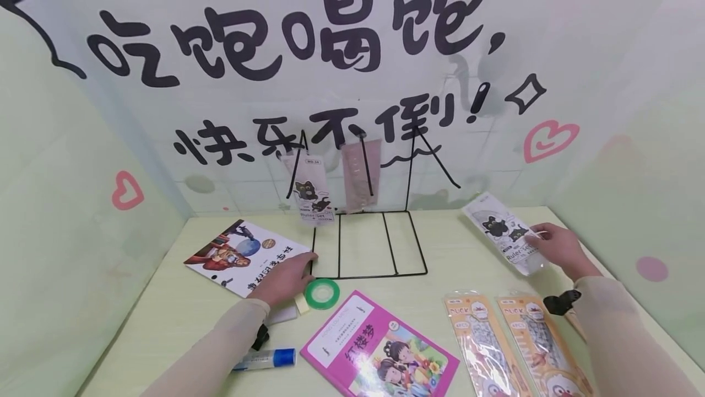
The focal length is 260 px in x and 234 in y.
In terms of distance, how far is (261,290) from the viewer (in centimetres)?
42.2

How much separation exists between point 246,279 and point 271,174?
0.834 feet

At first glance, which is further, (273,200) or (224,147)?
(273,200)

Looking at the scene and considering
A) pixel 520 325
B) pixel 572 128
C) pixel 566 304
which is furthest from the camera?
pixel 572 128

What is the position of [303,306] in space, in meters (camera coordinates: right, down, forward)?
(-0.096, 0.234, 0.494)

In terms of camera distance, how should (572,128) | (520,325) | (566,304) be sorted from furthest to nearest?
(572,128)
(520,325)
(566,304)

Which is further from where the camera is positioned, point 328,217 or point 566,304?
point 328,217

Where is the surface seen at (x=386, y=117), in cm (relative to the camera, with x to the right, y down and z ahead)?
(6.2, -16.7, 48.5)

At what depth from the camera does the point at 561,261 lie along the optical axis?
440 millimetres

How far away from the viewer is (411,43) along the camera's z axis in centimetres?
39.4

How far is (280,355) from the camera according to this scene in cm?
41.8

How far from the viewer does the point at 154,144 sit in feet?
1.682

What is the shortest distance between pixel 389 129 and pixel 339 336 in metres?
0.432

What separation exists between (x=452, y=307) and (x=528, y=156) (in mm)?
404

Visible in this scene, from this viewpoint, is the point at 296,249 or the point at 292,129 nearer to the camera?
the point at 292,129

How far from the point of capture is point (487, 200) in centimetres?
61.1

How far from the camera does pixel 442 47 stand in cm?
40.0

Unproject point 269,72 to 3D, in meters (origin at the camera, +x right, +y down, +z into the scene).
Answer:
(-0.135, -0.223, 0.412)

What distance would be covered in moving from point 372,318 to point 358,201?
0.275 metres

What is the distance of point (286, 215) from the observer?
69.3cm

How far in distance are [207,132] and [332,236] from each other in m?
0.363

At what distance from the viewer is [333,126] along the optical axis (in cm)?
50.4

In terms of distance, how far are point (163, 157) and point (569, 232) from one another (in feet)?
2.650
